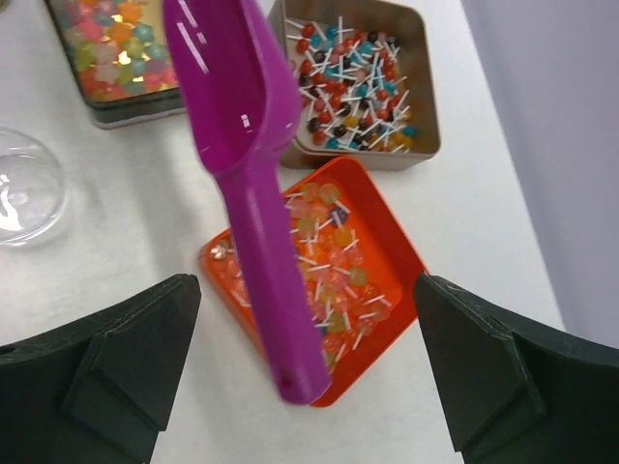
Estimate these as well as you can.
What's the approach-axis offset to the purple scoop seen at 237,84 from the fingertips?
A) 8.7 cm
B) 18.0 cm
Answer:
A
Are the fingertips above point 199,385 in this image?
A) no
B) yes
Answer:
B
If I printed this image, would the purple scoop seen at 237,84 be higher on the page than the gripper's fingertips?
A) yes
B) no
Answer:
A
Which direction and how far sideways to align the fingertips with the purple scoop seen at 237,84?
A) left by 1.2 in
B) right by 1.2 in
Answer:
A
